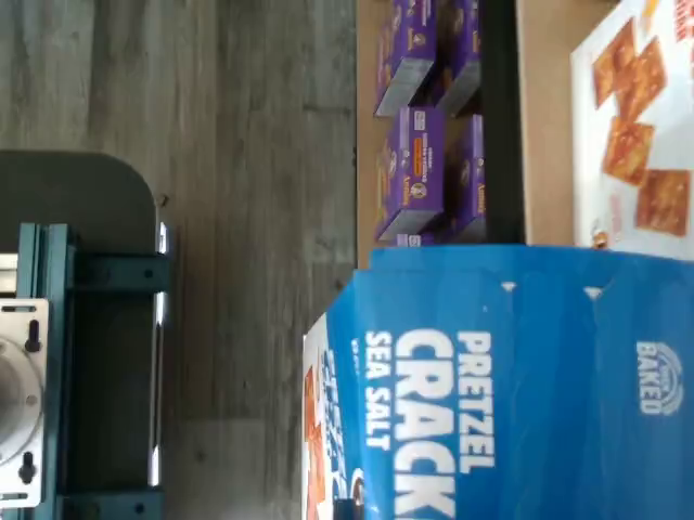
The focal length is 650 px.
<question>Depth reading at pixel (313, 42)? (Unit: cm) Return JSON.</question>
<answer>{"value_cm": 113.7}</answer>
<question>What's the range from the camera to pixel (137, 31)? (Unit: cm) Return JSON.</question>
<answer>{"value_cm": 109.5}</answer>
<question>Tell me the distance between pixel (573, 242) and pixel (384, 168). (Unit: cm) Return JSON.</question>
<answer>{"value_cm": 59.7}</answer>
<question>Pixel (384, 168) or pixel (573, 242): which one is farther away from the camera? Return JSON.</question>
<answer>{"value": "pixel (384, 168)"}</answer>
